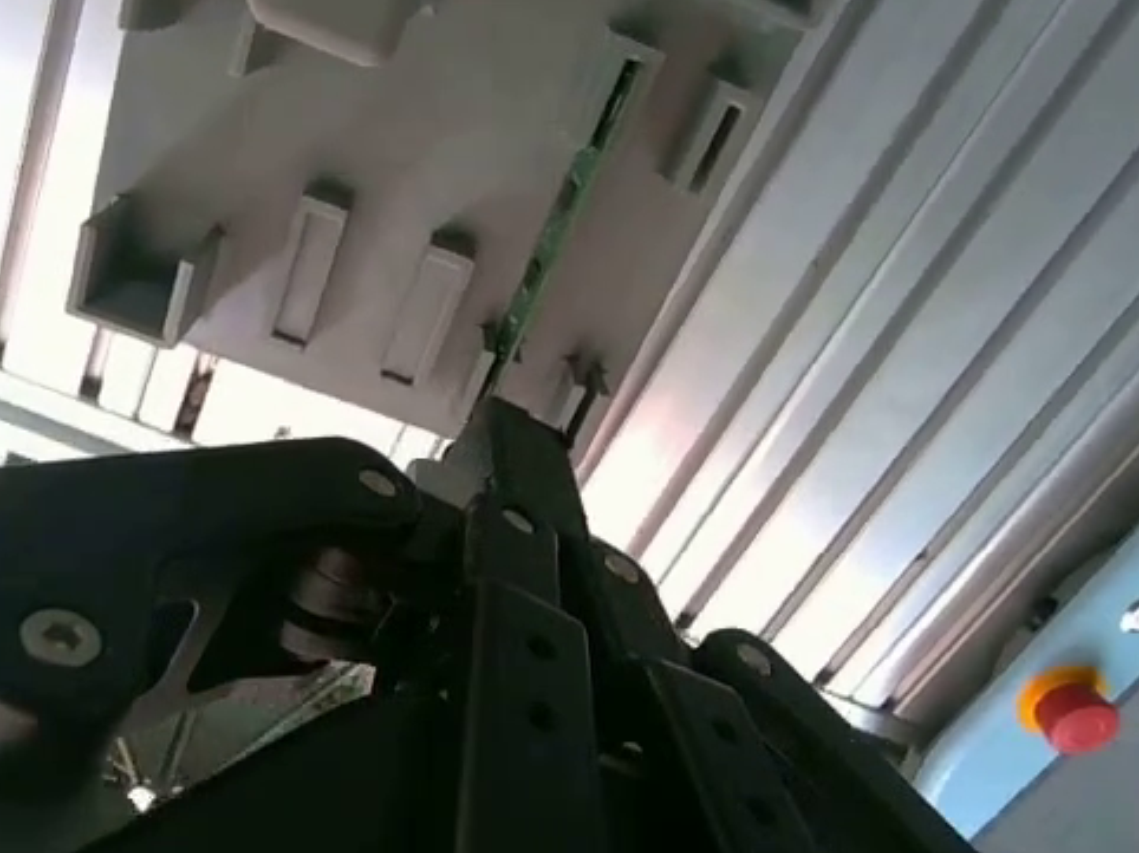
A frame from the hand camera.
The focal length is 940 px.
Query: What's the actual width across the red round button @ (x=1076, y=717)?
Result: About 1.2 inches
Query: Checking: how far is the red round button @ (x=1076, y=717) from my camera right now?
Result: About 14.9 inches
